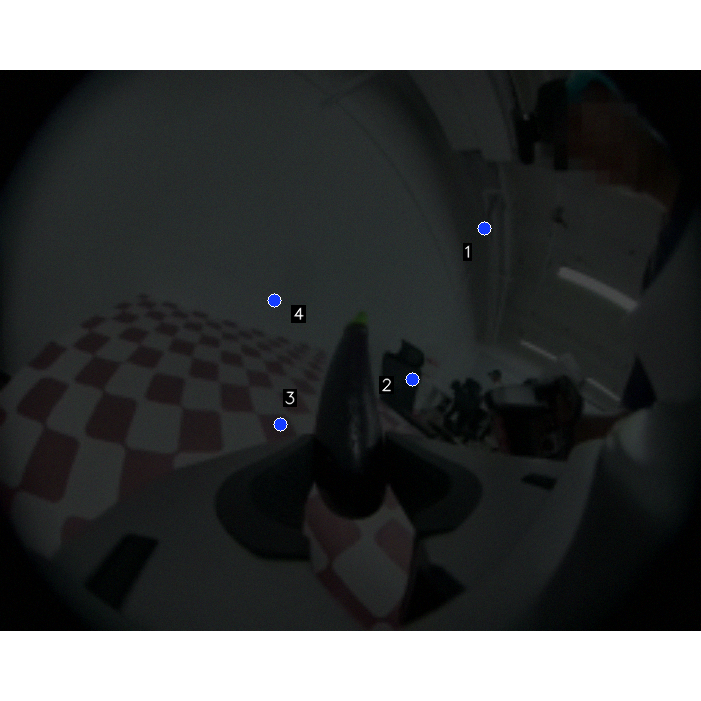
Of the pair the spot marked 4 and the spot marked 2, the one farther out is the spot marked 2.
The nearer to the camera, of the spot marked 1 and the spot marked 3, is the spot marked 3.
